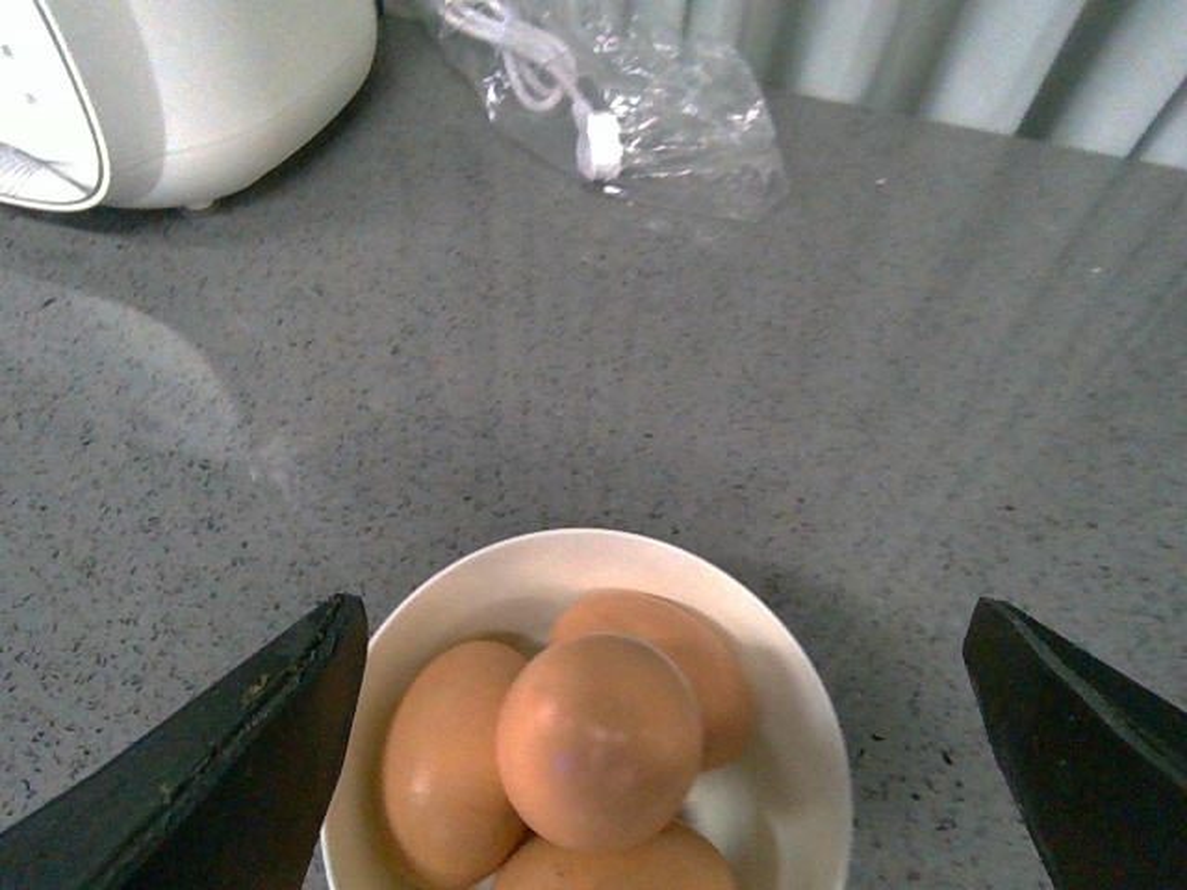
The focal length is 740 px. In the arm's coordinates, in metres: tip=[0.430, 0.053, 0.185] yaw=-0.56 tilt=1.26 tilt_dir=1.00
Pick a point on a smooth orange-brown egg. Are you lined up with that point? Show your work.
Smooth orange-brown egg: at (599, 718)
Where the gripper would land if it went straight down: (622, 755)
Offset right in the image ≈ -0.005 m
Offset up in the image ≈ 0.005 m
Image right, in the arm's axes = (cos(yaw), sin(yaw)) = (cos(-0.56), sin(-0.56)) = (0.847, -0.531)
Image up, in the arm's axes = (-sin(yaw), cos(yaw)) = (0.531, 0.847)
Move = offset right * image right + offset up * image up = -0.005 * (0.847, -0.531) + 0.005 * (0.531, 0.847) = (-0.002, 0.007) m
Target = tip + move = (0.430, 0.053) + (-0.002, 0.007) = (0.428, 0.060) m
Distance to move = sqrt((-0.002)^2 + 0.007^2) = 0.007 m
Lined up (within 0.02 m)? 0.007 < 0.02, so yes
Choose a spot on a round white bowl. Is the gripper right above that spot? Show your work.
Round white bowl: at (776, 807)
Where the gripper would land if it went straight down: (622, 755)
Offset right in the image ≈ 0.042 m
Offset up in the image ≈ 0.006 m, ignoring height (the point only appears below the landing spot because of the viewpoint)
Image right, in the arm's axes = (cos(yaw), sin(yaw)) = (cos(-0.56), sin(-0.56)) = (0.847, -0.531)
Image up, in the arm's axes = (-sin(yaw), cos(yaw)) = (0.531, 0.847)
Move = offset right * image right + offset up * image up = 0.042 * (0.847, -0.531) + 0.006 * (0.531, 0.847) = (0.039, -0.017) m
Target = tip + move = (0.430, 0.053) + (0.039, -0.017) = (0.469, 0.036) m
Distance to move = sqrt(0.039^2 + (-0.017)^2) = 0.043 m
Lined up (within 0.02 m)? 0.043 >= 0.02, so no
